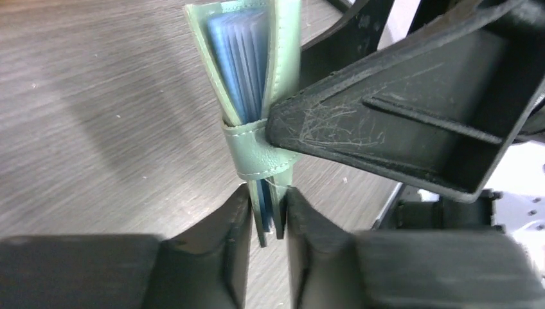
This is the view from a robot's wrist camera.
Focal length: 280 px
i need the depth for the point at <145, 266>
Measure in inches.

1.3 inches

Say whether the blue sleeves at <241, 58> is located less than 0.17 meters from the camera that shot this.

yep

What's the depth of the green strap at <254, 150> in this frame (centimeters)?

10.4 centimeters

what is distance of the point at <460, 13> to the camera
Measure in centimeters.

8.9 centimeters

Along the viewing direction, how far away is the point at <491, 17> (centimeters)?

8.3 centimeters

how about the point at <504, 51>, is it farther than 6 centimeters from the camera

yep

